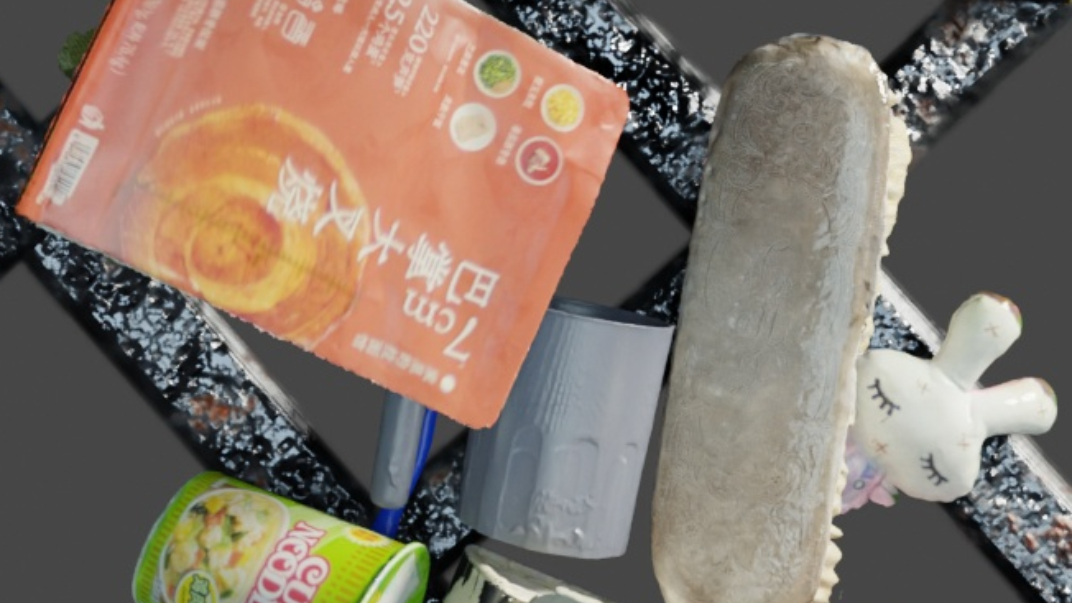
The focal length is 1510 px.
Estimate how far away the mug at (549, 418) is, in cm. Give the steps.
Edge pixels: (380, 429), (652, 429)
Physical size ~ 12.2 cm
Size in pixels = 652 - 380 = 272 px
Depth = focal length * physical size / size in pixels = 1510 * 12.2 / 272 = 67.7 cm
